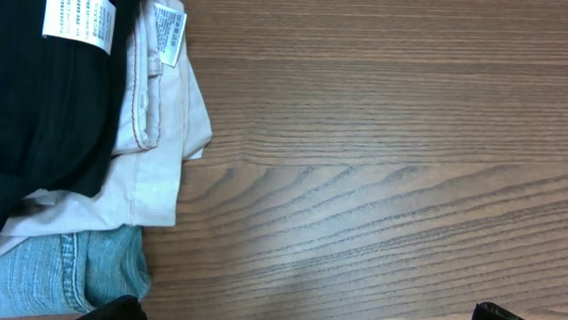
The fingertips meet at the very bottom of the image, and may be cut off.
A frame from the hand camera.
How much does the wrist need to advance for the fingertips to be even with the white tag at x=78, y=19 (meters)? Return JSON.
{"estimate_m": 0.116}
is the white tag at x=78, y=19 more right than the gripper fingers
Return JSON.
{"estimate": false}
